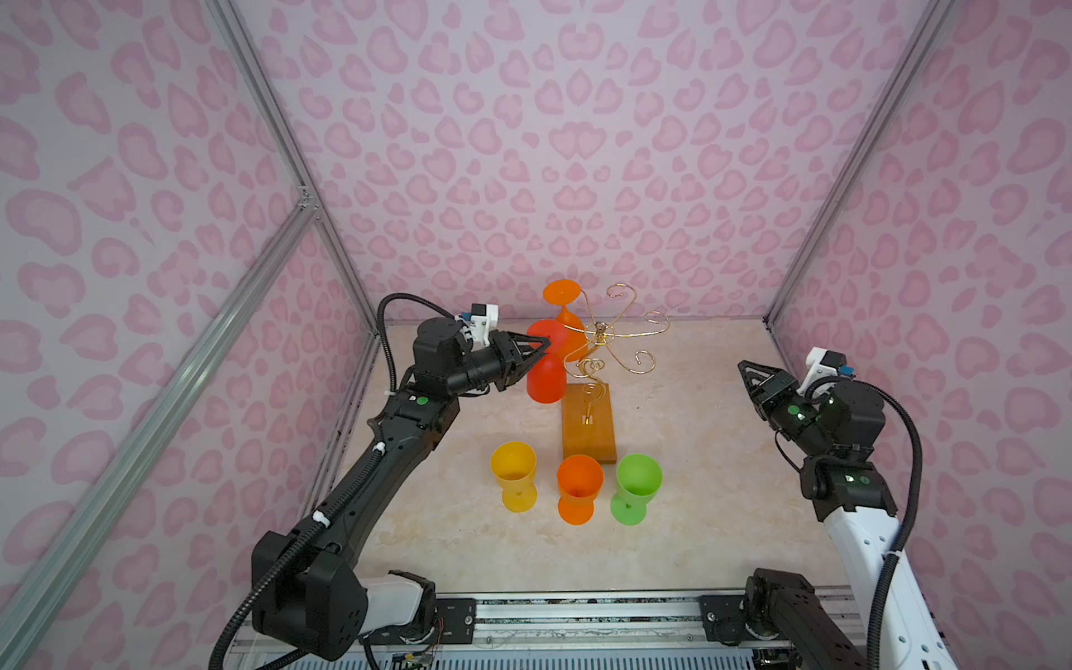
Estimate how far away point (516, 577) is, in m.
0.80
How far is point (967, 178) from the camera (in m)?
0.69
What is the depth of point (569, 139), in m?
0.89
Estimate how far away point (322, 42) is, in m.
0.75
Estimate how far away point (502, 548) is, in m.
0.83
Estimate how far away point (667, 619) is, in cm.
76.3
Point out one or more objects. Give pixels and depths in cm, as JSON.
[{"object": "yellow wine glass", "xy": [514, 463], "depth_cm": 83.3}, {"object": "gold wire glass rack", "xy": [602, 333], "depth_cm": 76.5}]
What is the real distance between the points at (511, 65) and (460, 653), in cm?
106.9
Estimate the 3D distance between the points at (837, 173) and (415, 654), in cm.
128.4
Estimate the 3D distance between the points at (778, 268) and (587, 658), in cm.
102.9
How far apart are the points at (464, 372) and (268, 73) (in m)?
0.69
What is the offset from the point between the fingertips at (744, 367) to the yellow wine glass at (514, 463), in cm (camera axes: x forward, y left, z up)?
10.1, 41.2, -19.4
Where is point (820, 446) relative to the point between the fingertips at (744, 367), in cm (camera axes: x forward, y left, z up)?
-15.3, -3.4, -10.5
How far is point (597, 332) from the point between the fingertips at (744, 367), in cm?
26.3
